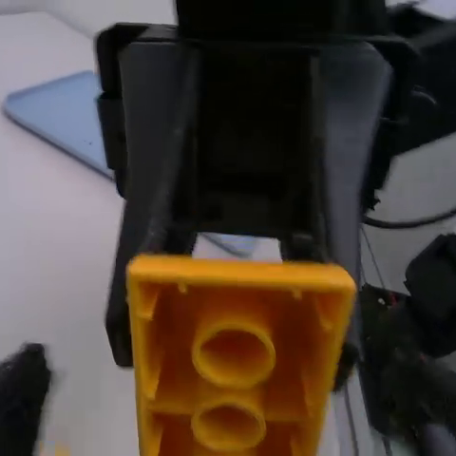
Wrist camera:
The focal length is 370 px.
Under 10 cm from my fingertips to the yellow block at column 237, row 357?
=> yes
